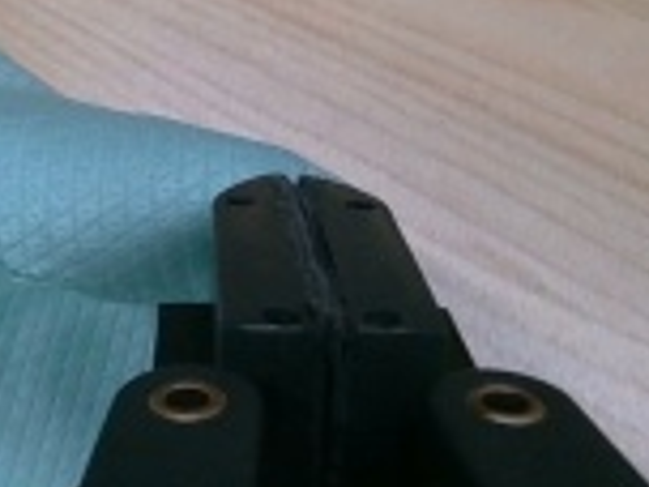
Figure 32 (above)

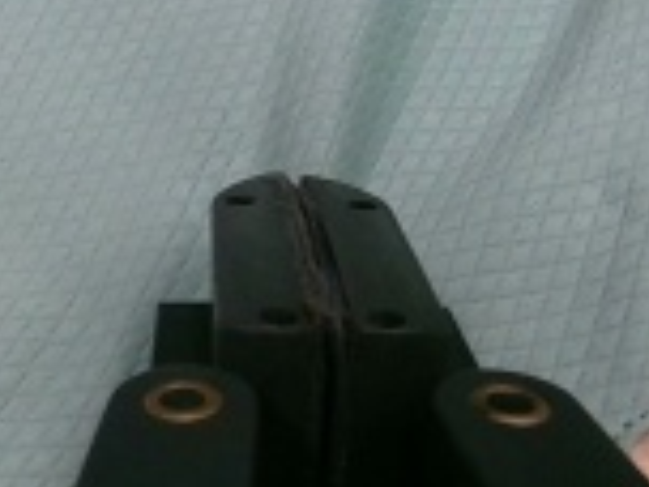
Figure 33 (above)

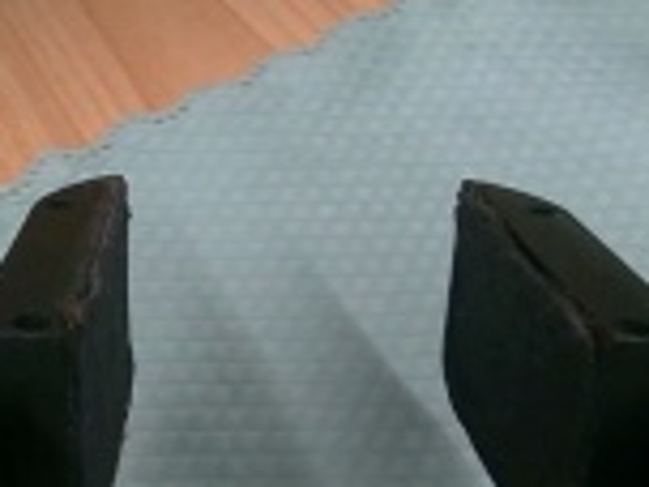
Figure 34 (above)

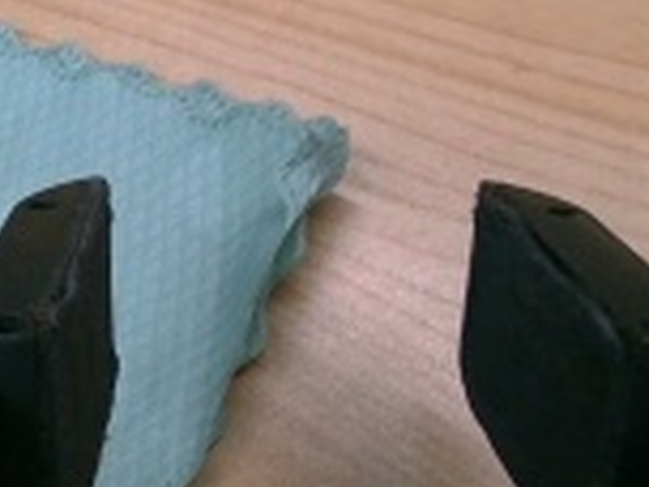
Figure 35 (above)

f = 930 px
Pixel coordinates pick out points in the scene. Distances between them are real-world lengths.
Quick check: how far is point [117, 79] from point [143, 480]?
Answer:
I'd say 2.7 inches.
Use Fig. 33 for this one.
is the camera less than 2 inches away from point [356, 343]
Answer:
no
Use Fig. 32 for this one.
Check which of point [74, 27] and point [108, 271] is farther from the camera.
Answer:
Point [74, 27] lies farther out.
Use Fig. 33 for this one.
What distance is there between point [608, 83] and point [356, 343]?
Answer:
Roughly 2.9 inches.
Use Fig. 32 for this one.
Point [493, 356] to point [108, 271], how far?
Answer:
~2.4 inches
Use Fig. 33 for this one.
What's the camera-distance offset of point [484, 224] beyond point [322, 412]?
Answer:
1.6 inches.
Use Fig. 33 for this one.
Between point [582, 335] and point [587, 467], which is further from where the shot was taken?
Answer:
Point [582, 335], by depth.
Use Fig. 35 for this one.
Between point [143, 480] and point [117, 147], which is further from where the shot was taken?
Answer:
My answer is point [117, 147].
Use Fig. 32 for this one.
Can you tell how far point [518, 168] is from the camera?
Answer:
Around 6.3 inches.
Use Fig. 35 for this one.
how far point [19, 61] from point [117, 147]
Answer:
I get 1.1 inches.
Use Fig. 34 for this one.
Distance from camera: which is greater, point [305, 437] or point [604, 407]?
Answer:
Point [305, 437] is deeper.
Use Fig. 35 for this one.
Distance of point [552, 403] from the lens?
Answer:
It's about 3.3 inches away.
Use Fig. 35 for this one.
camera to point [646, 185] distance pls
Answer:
Roughly 5.7 inches from the viewpoint.
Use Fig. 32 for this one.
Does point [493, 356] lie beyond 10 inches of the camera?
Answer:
no
